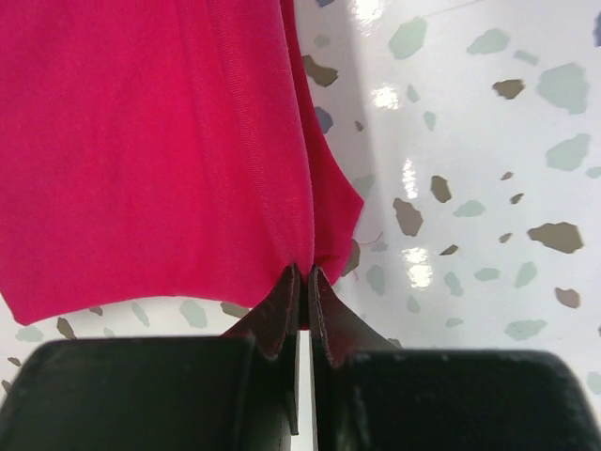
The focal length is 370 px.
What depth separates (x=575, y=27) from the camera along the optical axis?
0.153 metres

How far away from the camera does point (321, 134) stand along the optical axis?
177 millimetres

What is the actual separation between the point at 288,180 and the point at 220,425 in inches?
4.93

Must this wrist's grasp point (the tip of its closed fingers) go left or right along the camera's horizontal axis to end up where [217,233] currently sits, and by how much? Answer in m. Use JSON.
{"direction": "left", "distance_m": 0.044}

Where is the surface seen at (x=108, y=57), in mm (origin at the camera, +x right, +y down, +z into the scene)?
(-99, -86, 181)

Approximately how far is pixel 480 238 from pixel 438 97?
0.071 metres

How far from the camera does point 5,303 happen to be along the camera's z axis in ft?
0.790

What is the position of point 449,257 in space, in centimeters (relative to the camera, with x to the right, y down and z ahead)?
(7.1, 1.3, 18.6)

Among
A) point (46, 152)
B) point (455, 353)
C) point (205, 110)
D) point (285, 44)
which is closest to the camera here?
point (455, 353)

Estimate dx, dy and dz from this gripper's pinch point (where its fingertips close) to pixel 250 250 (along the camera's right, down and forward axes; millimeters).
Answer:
(-27, -9, 30)

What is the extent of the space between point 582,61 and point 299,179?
13.1 cm

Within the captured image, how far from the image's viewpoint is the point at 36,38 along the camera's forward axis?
0.184 meters

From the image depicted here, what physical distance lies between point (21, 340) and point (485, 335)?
293 mm

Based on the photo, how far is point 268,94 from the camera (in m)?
0.145

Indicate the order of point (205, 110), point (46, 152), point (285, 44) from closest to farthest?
point (285, 44)
point (205, 110)
point (46, 152)

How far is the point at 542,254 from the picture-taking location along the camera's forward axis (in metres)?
0.178

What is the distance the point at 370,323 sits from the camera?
0.663ft

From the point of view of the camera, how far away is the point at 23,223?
21.0 centimetres

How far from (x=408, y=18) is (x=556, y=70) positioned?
6.8 centimetres

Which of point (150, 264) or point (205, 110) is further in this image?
point (150, 264)

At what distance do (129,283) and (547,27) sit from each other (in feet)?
0.788

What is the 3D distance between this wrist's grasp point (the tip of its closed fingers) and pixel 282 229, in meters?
0.021

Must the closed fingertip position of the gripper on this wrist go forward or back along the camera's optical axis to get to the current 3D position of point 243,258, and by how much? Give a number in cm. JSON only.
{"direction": "forward", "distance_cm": 3.2}

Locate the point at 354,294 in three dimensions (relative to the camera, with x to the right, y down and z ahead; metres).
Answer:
(0.025, 0.034, 0.199)

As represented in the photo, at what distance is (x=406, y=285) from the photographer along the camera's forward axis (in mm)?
193

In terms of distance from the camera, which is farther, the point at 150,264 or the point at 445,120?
the point at 150,264

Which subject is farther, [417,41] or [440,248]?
[440,248]
